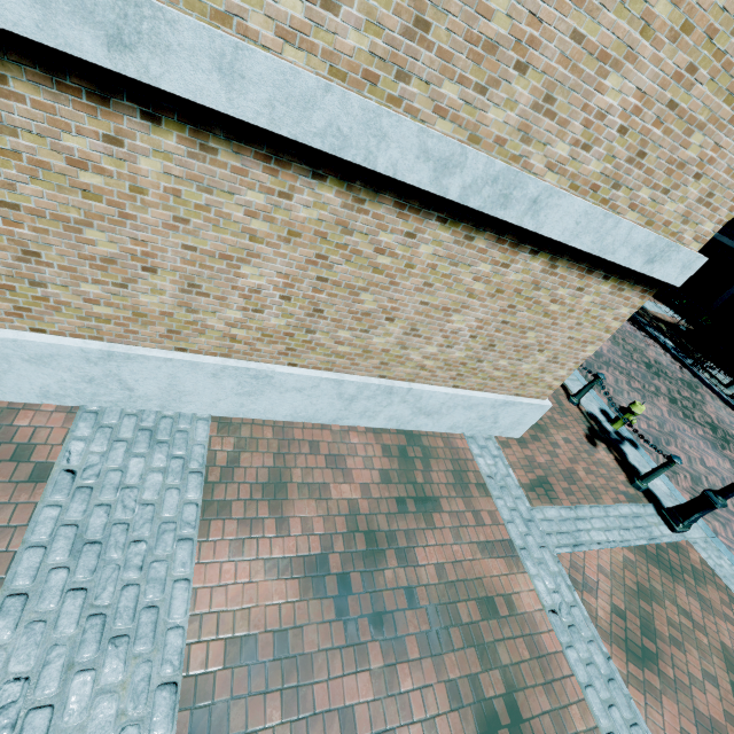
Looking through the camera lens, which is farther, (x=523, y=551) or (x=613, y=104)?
(x=523, y=551)

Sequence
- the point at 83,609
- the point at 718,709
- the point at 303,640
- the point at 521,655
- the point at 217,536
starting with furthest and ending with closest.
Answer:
the point at 718,709
the point at 521,655
the point at 217,536
the point at 303,640
the point at 83,609

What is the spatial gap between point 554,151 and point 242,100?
8.21 ft

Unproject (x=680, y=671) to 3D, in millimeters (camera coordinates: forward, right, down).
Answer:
(4293, 3669, 3562)

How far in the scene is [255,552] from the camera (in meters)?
3.50

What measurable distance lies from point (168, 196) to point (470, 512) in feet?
15.6

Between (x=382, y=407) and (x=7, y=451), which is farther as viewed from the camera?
(x=382, y=407)

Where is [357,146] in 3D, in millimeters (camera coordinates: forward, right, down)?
(2680, -71, -1612)

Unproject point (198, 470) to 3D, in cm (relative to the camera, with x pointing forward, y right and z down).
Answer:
(384, -176, 109)

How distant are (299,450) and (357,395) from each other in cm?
98

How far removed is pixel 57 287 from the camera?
10.0 ft

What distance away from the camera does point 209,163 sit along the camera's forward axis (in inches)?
105

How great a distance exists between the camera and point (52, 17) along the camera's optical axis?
1.96 metres

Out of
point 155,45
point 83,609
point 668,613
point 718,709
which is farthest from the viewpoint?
point 668,613

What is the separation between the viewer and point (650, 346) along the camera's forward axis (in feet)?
44.7

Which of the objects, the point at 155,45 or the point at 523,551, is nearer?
the point at 155,45

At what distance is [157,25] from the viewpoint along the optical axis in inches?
80.8

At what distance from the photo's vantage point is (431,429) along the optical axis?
5609 millimetres

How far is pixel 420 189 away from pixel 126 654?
4.24 metres

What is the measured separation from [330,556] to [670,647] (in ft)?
14.4

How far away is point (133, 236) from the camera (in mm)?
2904

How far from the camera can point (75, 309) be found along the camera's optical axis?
3225 millimetres

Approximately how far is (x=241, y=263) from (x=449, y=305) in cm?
219
